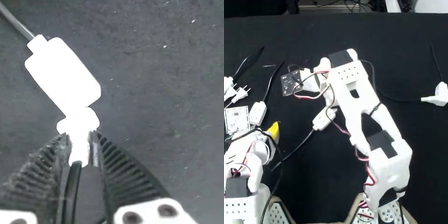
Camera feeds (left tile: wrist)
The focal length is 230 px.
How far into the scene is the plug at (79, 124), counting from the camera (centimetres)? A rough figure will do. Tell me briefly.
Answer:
Seen from the camera, the plug at (79, 124) lies at a depth of 14 centimetres.
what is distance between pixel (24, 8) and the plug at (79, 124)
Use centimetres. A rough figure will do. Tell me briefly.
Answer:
The plug at (79, 124) lies at a distance from pixel (24, 8) of about 8 centimetres.
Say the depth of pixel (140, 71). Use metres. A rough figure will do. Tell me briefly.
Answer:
From the lens, pixel (140, 71) is about 0.18 metres away.
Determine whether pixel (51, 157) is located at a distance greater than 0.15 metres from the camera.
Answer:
Nope.
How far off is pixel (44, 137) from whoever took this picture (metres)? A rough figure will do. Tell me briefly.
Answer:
Looking through the camera, pixel (44, 137) is about 0.19 metres away.
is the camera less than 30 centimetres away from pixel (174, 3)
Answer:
Yep.
